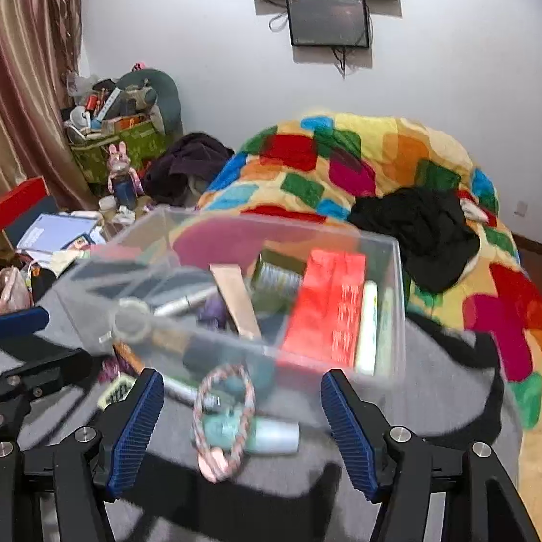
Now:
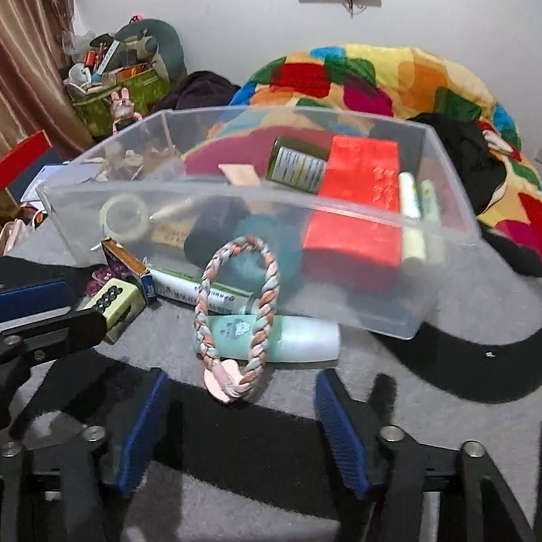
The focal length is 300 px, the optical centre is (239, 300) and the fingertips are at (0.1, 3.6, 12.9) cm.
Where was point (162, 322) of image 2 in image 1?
[165, 415]
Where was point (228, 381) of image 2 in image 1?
[216, 466]
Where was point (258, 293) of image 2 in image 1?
[240, 398]
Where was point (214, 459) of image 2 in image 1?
[206, 519]
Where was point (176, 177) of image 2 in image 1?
[171, 270]
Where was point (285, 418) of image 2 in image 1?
[257, 493]
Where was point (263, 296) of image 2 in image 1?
[243, 408]
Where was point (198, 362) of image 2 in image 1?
[193, 450]
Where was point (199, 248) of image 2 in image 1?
[194, 363]
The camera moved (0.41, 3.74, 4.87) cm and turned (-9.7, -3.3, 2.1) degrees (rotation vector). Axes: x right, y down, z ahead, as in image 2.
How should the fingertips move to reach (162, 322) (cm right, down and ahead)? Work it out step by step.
In image 1: (165, 415)
Lens distortion: too large to triangulate
Depth by eye ≈ 16.9 cm
Right of the camera = (x - centre x) · depth / focal length = (162 - 239) · 16.9 / 300 = -4.3 cm
Down from the camera = (y - centre y) · depth / focal length = (322 - 300) · 16.9 / 300 = 1.2 cm
From the fingertips = (right, down, depth) - fingertips = (-4.3, 1.2, 16.9) - (0.1, 3.6, 12.9) = (-4.4, -2.4, 4.0) cm
Between the fingers? no
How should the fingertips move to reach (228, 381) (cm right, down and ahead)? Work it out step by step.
In image 1: (216, 466)
Lens distortion: too large to triangulate
Depth by eye ≈ 12.7 cm
Right of the camera = (x - centre x) · depth / focal length = (228 - 239) · 12.7 / 300 = -0.5 cm
Down from the camera = (y - centre y) · depth / focal length = (381 - 300) · 12.7 / 300 = 3.4 cm
From the fingertips = (right, down, depth) - fingertips = (-0.5, 3.4, 12.7) - (0.1, 3.6, 12.9) = (-0.6, -0.2, -0.2) cm
Between the fingers? yes
